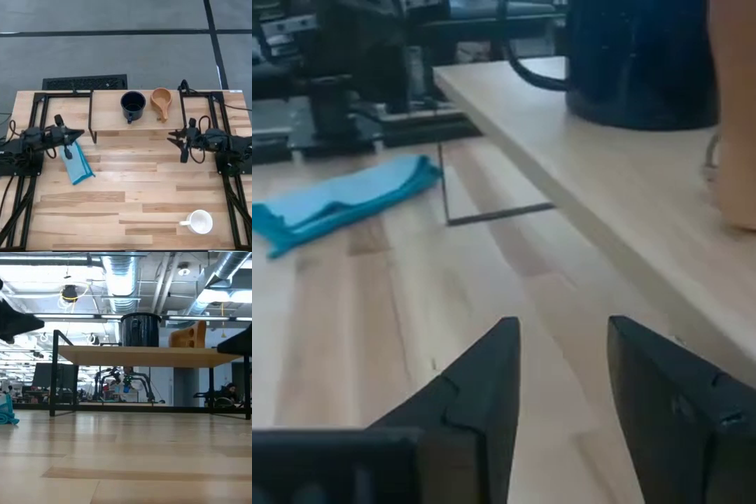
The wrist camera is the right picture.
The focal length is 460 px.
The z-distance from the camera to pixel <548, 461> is 23 cm.
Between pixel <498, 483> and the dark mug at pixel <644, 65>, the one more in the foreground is pixel <498, 483>.
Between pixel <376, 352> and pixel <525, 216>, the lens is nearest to pixel <376, 352>.
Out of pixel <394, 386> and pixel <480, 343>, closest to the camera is pixel <480, 343>.
